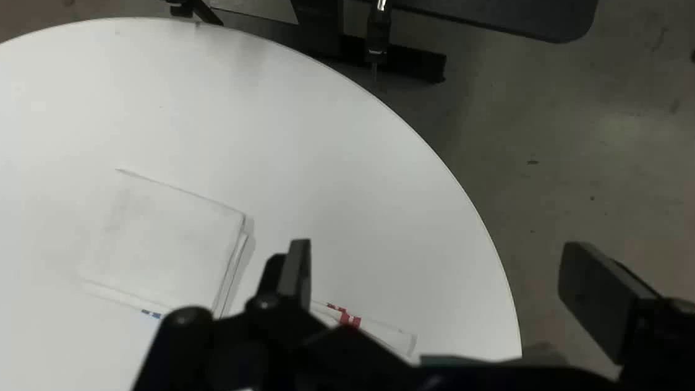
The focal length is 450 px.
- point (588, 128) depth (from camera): 1260 mm
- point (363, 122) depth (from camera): 507 mm
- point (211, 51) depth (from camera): 501 mm
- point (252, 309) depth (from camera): 115 mm
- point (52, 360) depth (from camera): 560 mm
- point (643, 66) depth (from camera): 1236 mm
